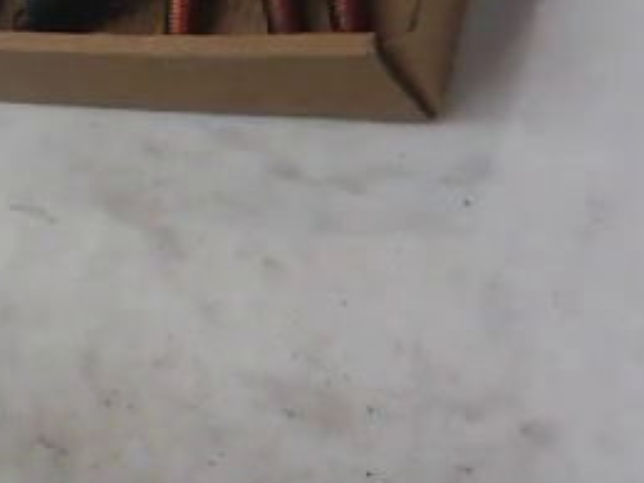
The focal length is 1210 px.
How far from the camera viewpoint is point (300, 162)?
30.3 centimetres

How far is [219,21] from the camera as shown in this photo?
0.326m

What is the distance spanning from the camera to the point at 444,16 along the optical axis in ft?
0.924

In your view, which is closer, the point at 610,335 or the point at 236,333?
the point at 610,335

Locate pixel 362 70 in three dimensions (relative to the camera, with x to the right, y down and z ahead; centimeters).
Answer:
(0.9, -3.7, 26.8)

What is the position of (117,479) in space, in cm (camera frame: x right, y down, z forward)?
(-5.0, 5.8, 29.0)

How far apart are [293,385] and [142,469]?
0.043 metres

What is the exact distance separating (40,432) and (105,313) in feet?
0.114

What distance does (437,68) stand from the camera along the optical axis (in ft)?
0.927

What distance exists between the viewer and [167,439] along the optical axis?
11.37 inches

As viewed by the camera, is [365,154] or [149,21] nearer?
[365,154]

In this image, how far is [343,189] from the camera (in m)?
0.296

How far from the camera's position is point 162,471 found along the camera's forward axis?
0.286m

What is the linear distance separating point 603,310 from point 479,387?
0.099 feet

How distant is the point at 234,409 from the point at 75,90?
101 mm

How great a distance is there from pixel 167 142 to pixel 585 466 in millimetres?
138

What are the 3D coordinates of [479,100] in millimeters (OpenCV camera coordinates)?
(37, -33, 291)

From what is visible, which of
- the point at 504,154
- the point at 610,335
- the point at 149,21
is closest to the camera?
the point at 610,335

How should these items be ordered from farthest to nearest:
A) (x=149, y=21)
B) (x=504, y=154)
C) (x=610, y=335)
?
(x=149, y=21) → (x=504, y=154) → (x=610, y=335)

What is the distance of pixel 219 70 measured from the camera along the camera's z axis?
0.938 feet

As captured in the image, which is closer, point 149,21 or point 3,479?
point 3,479

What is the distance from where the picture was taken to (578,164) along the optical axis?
27.6cm

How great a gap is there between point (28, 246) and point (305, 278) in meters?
0.085
